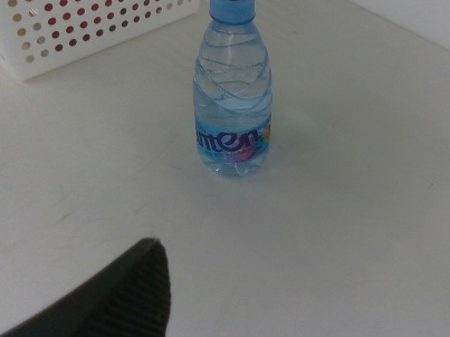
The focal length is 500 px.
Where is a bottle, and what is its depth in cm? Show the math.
Pixel: (231, 80)
Endpoints: (193, 81), (270, 81)
Apparent size = 270 − 193 = 77 px
Physical size ≈ 5.9 cm
Distance from the camera = focal length × physical size / apparent size = 500 × 5.9 / 77 = 38.3 cm
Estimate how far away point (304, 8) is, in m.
0.671
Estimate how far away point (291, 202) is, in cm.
42.9
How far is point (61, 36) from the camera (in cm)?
51.5
